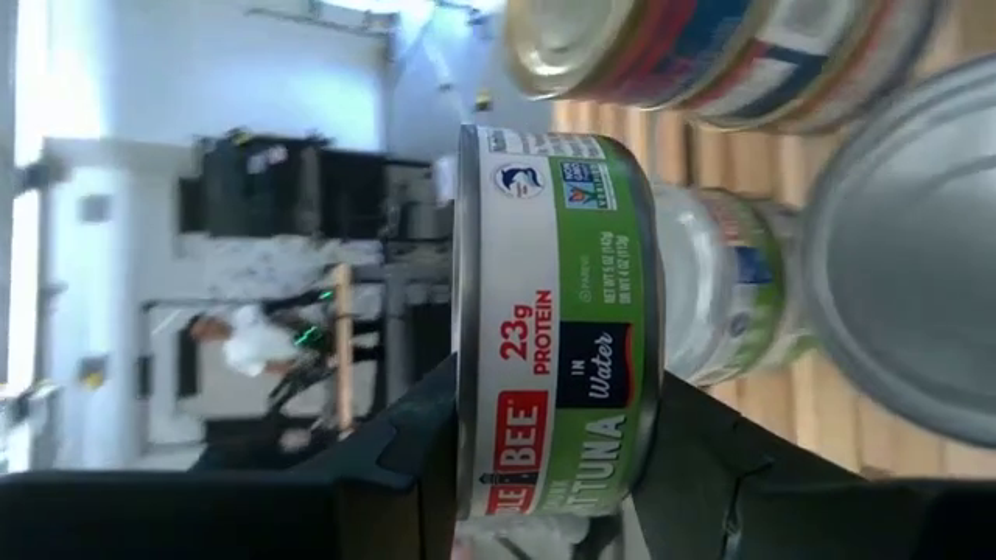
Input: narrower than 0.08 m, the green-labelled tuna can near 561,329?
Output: Yep.
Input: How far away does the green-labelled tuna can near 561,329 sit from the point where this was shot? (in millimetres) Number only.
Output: 79
